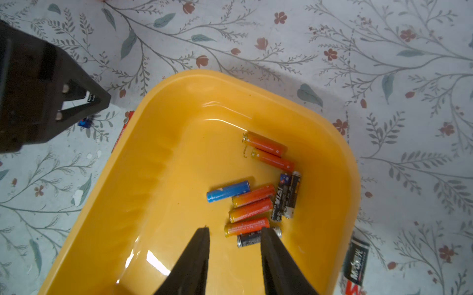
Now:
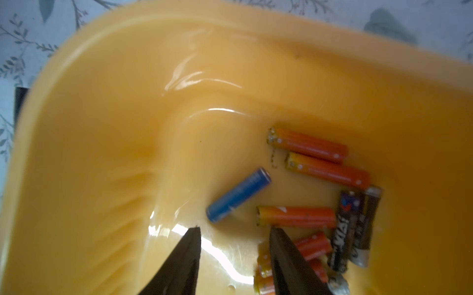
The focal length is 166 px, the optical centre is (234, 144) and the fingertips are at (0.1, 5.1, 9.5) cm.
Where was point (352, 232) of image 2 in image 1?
[284, 196]
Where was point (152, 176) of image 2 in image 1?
[171, 154]
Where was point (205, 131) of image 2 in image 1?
[207, 131]
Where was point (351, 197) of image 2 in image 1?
[285, 175]
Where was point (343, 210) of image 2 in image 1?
[280, 183]
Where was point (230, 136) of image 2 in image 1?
[221, 135]
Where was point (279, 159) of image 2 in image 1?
[248, 152]
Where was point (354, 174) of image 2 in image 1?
[286, 162]
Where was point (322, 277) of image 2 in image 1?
[266, 224]
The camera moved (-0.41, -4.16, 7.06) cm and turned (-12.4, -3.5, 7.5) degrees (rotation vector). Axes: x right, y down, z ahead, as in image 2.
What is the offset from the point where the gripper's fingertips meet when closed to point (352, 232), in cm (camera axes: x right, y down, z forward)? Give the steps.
In image 1: (284, 196)
Lens distortion: small
Corrected for the turn = (284, 196) rotated by (12.4, 3.5, -7.5) degrees = (297, 152)
Disparity in y = 152 − 232 = -80 px
Pixels from centre = 152 − 144 = 8 px
Depth = (focal length × move down − pixels from centre × move ahead) ÷ disparity = (166 × (-4.16) − 8 × 7.06) ÷ (-80) = (-690.56 − 56.48) ÷ (-80) = -747.04 ÷ (-80) = 9.3 cm
Right of the camera ≈ 6.7 cm
Down from the camera ≈ 4.7 cm
From the fingertips = (right, down, depth) − fingertips = (6.7, 4.7, 9.3) − (0.1, 5.1, 9.5) = (6.6, -0.4, -0.2) cm
Would the fingertips close on that exact spot? no
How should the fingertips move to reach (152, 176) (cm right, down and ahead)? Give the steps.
In image 1: (171, 154)
Lens distortion: small
Corrected for the turn = (171, 154) rotated by (12.4, 3.5, -7.5) degrees = (182, 126)
Disparity in y = 126 − 176 = -50 px
Pixels from centre = 126 − 144 = -18 px
Depth = (focal length × move down − pixels from centre × move ahead) ÷ disparity = (166 × (-4.16) − (-18) × 7.06) ÷ (-50) = (-690.56 − (-127.08)) ÷ (-50) = -563.48 ÷ (-50) = 11.3 cm
Right of the camera = (x − centre x) × depth ÷ focal length = (152 − 234) × 11.3 ÷ 166 = -5.6 cm
Down from the camera = (y − centre y) × depth ÷ focal length = (176 − 144) × 11.3 ÷ 166 = 2.2 cm
From the fingertips = (right, down, depth) − fingertips = (-5.6, 2.2, 11.3) − (0.1, 5.1, 9.5) = (-5.7, -2.9, 1.8) cm
Would the fingertips close on that exact spot? no
